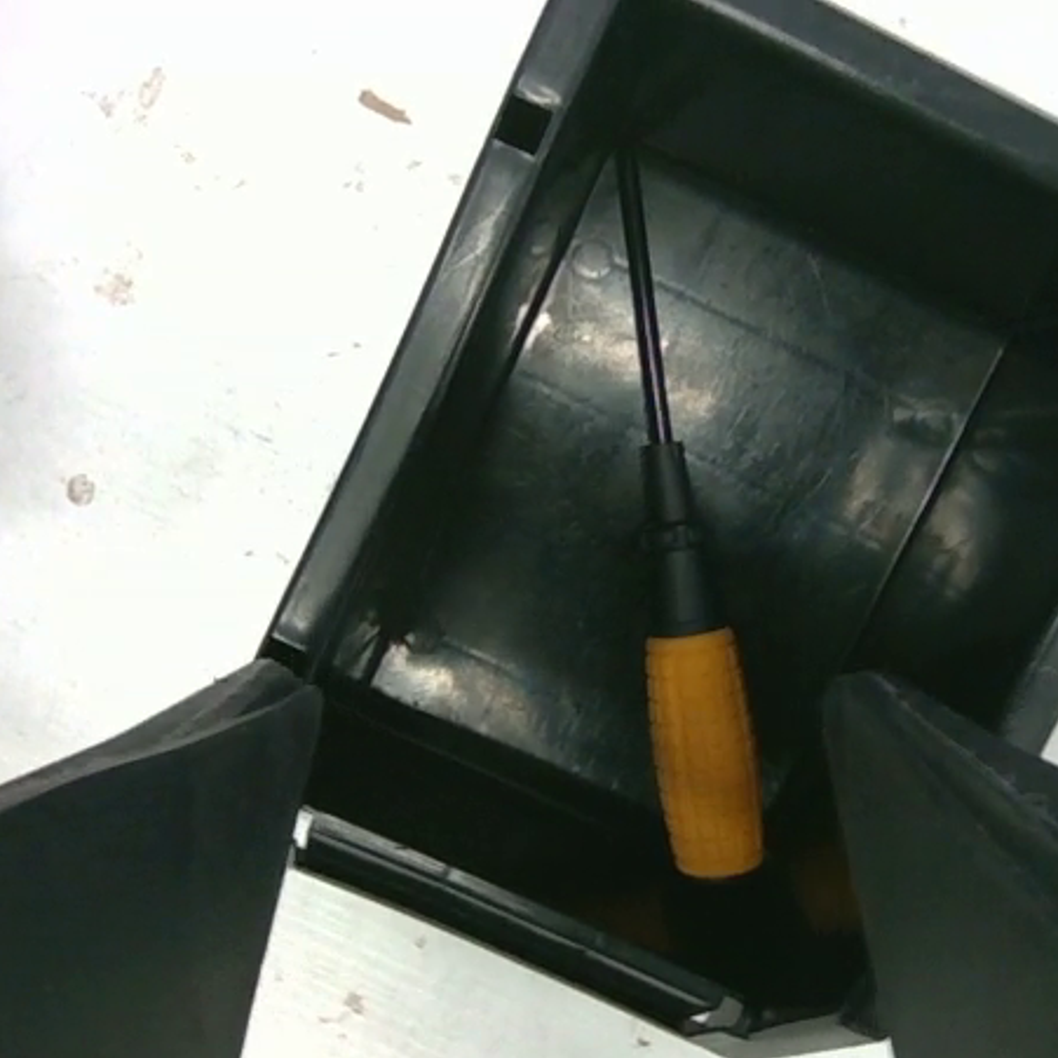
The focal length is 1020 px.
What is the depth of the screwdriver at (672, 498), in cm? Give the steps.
Real span ≈ 15.6 cm
Edge pixels: (629, 152), (720, 879)
Span in pixels = √((720 - 629)² + (879 - 152)²) = 733 px
Distance = focal length · real span / span in pixels = 1020 · 15.6 / 733 = 21.7 cm
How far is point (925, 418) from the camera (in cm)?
22.7
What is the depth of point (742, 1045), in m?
0.197
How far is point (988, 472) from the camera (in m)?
0.210
